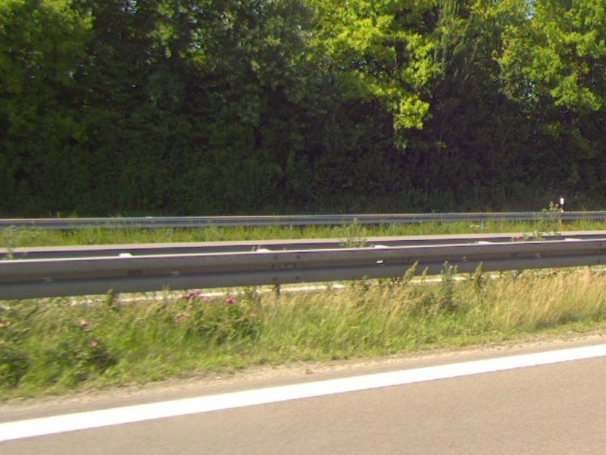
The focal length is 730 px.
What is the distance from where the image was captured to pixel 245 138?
30493 millimetres

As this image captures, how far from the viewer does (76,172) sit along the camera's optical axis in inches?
1108

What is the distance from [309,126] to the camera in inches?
1203

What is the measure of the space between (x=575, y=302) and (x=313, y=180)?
78.8ft

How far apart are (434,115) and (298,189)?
694cm

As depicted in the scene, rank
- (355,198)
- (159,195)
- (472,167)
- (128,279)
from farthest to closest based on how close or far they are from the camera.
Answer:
(472,167)
(355,198)
(159,195)
(128,279)

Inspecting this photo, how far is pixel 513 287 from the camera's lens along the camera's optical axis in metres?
7.38

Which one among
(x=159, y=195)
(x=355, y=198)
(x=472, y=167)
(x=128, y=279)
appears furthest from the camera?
(x=472, y=167)

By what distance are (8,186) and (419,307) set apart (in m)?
23.1

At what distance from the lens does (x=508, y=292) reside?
749cm

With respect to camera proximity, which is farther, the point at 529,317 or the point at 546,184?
the point at 546,184

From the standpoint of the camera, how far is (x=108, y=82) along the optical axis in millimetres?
29454

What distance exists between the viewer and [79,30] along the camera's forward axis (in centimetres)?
2741

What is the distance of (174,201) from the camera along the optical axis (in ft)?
96.3

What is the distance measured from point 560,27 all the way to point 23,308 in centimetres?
3202

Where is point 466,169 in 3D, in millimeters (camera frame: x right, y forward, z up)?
(7793, 34168, 2639)

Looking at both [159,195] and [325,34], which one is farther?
[325,34]

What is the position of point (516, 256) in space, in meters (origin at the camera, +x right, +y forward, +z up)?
(2.41, 8.05, -0.33)

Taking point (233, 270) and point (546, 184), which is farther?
point (546, 184)

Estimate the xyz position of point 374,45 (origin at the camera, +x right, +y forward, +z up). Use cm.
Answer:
(307, 3107, 748)

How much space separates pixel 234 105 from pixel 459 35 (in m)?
10.3

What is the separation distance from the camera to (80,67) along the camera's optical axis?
28657 mm

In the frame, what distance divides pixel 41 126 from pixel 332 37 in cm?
1466
